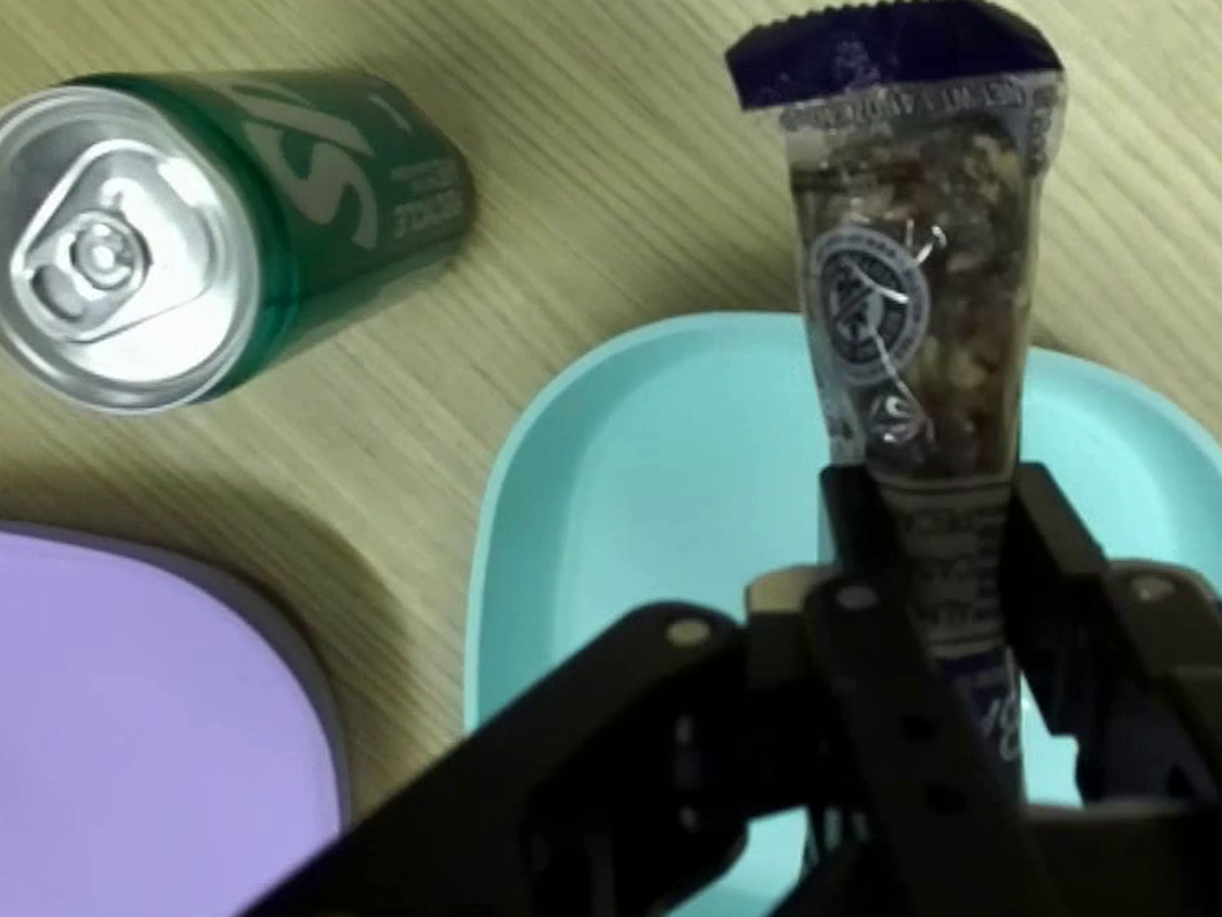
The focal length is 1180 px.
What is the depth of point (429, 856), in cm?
8.9
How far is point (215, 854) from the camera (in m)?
0.35
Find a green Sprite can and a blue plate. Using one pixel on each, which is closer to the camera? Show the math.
Green Sprite can: pixel (191, 209), depth ≈ 19.0 cm
Blue plate: pixel (652, 505), depth ≈ 30.4 cm
Compare the depths: 19.0 < 30.4
Closer: green Sprite can
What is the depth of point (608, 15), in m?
0.28
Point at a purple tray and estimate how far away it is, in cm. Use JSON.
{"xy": [20, 756], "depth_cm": 34.8}
